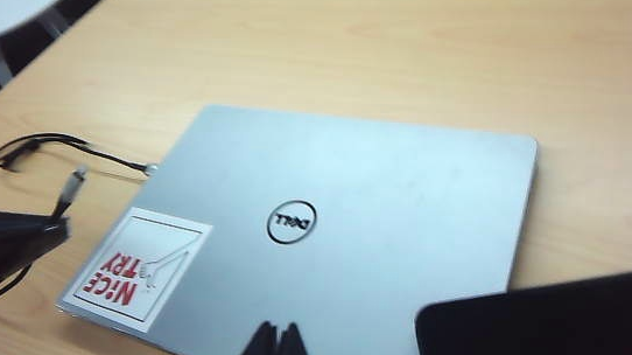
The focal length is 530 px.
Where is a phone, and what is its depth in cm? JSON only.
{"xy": [602, 348], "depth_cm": 29.0}
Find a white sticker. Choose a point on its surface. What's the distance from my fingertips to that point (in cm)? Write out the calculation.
Where the fingertips would meet: pixel (281, 346), depth: about 9.6 cm
White sticker: pixel (126, 286), depth: about 40.3 cm
Ahead = object depth - fingertip depth = 40.3 - 9.6 = 30.7 cm
Right of the fingertips: about -14.6 cm
Down from the fingertips: about 7.4 cm
Straight-line distance = sqrt(ahead^2 + right^2 + down^2) = sqrt(30.7^2 + (-14.6)^2 + 7.4^2) = 34.8 cm
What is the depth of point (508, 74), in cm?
48.7
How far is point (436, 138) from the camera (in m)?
0.425
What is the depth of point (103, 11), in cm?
82.4
